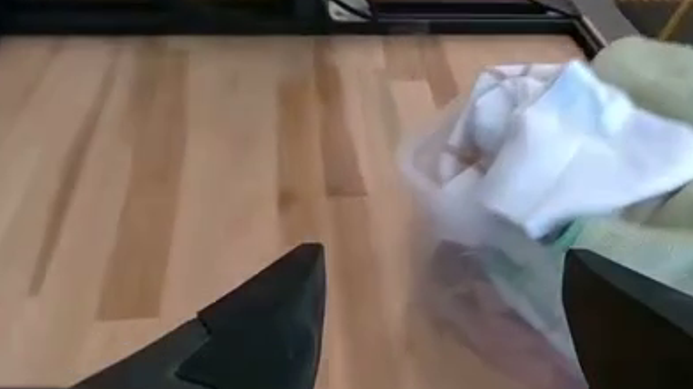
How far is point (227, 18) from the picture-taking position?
27.72 inches

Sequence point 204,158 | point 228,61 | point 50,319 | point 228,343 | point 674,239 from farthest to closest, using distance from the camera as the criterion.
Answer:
point 228,61 > point 204,158 > point 50,319 > point 674,239 > point 228,343

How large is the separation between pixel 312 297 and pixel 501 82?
32.2 cm

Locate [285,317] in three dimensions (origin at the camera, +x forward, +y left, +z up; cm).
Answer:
(8.1, 0.8, -1.7)

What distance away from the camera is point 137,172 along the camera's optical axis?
1.771 feet

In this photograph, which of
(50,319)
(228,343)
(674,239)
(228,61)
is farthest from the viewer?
(228,61)

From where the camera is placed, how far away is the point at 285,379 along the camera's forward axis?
8.3cm

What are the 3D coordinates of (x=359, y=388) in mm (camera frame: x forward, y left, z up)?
(412, -10, -136)

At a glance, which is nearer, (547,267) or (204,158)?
(547,267)

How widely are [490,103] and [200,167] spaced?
29.5 cm

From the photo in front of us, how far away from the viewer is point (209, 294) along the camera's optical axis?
457mm

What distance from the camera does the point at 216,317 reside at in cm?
7.7

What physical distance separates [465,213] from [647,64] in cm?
18.9

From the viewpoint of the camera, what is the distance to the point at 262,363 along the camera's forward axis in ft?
0.239

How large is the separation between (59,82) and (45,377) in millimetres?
336

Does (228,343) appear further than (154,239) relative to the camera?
No

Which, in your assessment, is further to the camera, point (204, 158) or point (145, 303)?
point (204, 158)

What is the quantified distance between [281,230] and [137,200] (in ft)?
0.428

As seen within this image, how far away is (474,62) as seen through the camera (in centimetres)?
70.2

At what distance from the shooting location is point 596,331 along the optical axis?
9.0 cm

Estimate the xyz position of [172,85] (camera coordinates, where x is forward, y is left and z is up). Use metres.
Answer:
(0.628, 0.186, 0.117)

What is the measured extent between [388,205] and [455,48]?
29.1 cm

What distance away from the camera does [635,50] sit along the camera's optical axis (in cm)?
40.5
